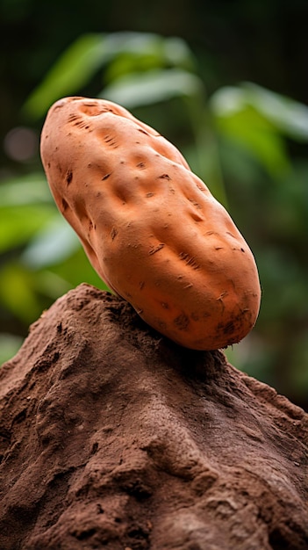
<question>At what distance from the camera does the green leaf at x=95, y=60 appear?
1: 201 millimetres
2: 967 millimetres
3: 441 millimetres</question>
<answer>2</answer>
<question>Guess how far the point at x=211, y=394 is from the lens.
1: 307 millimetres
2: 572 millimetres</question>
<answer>2</answer>
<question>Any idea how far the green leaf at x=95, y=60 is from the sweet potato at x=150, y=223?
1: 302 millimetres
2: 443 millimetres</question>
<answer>2</answer>
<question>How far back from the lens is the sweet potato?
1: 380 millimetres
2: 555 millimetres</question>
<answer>2</answer>
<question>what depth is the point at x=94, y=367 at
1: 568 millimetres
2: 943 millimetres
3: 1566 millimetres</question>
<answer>1</answer>
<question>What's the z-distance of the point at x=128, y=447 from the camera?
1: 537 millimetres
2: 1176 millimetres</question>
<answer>1</answer>
